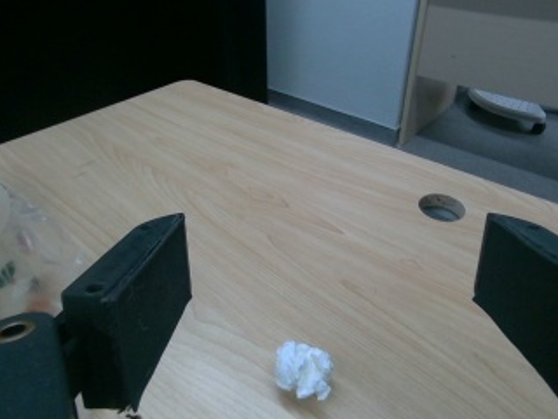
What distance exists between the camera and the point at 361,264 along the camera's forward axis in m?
0.35

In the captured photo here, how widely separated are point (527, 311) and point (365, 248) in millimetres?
289

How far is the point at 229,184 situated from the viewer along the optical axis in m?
0.46

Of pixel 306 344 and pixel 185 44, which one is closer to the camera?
pixel 306 344

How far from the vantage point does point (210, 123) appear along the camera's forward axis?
587mm

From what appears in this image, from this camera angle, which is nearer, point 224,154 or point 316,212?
point 316,212

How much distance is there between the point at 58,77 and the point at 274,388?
4.318 ft

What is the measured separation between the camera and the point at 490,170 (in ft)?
4.76

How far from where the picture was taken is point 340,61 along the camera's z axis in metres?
1.59

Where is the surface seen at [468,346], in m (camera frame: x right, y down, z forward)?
(0.143, 0.104, 0.277)

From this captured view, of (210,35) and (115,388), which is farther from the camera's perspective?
(210,35)

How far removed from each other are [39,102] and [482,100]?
70.15 inches

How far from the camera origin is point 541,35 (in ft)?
3.63

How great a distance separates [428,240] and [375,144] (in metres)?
0.19

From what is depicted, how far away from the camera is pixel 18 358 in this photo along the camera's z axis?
5.6cm

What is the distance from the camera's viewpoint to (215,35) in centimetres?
155.0

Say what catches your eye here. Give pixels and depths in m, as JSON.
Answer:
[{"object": "ball", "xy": [306, 369], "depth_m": 0.246}]

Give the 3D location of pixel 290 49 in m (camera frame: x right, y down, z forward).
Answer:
(0.053, -0.726, 1.720)
